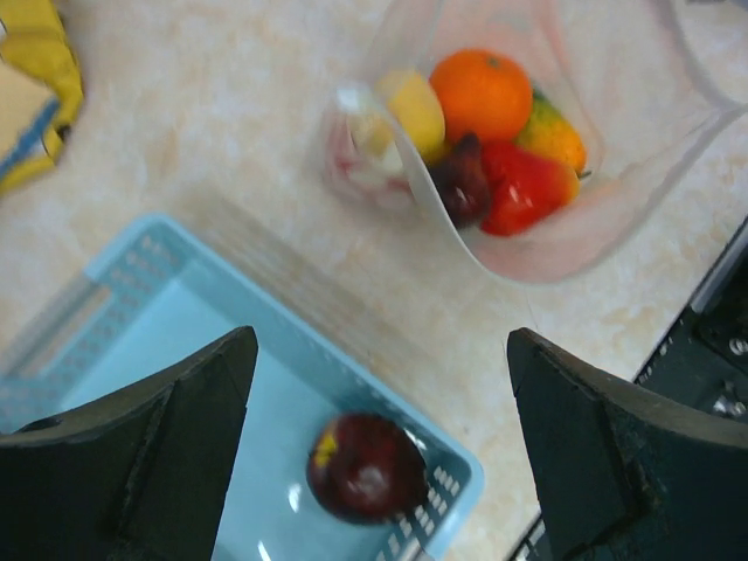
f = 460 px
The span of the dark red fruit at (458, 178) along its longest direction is 2.0 inches.
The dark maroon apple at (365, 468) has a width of 3.0 inches.
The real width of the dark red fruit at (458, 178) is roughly 1.3 inches.
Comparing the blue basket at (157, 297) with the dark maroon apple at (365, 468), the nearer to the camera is the dark maroon apple.
